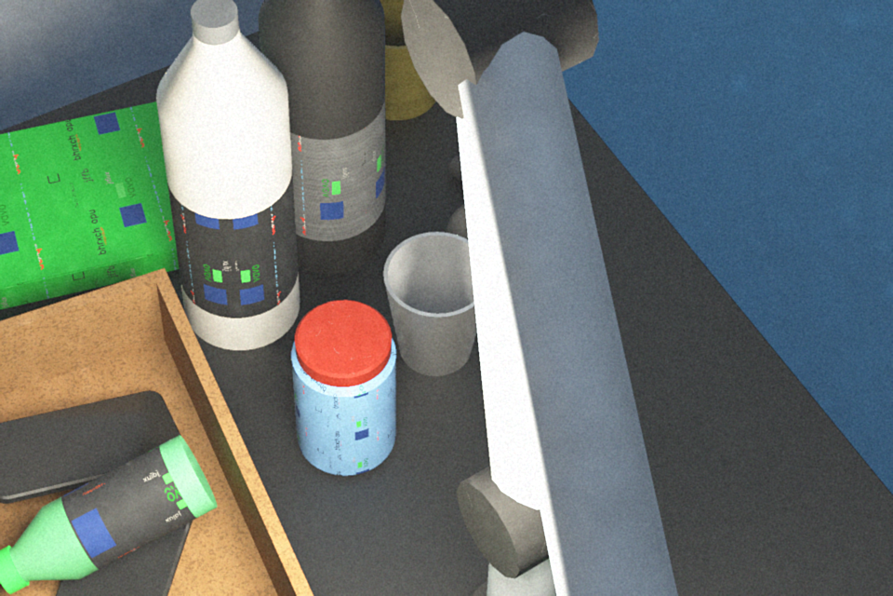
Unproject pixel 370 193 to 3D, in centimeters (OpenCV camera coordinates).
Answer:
(-5.7, -7.8, 153.7)

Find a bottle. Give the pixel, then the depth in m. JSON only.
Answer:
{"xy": [230, 183], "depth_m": 1.392}

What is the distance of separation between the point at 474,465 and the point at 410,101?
340 millimetres

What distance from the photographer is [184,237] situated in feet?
4.79

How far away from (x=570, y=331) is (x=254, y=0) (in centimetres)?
121.1

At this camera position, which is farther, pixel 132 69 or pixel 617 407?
pixel 132 69

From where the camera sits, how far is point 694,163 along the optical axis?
2610 mm

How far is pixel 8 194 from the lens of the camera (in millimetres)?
1599

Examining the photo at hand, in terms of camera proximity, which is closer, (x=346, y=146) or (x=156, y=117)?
(x=346, y=146)

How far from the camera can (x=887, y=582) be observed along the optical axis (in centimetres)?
143.5

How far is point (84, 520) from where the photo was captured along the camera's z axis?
4.500 feet

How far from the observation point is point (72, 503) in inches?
54.31

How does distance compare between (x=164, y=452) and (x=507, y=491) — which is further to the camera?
(x=164, y=452)

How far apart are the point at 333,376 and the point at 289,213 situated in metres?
0.14

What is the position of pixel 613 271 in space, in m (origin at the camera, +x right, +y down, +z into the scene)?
(0.130, -0.021, 1.597)

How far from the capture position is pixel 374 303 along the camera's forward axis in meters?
1.57

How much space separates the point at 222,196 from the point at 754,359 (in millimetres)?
427

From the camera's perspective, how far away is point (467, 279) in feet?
4.98
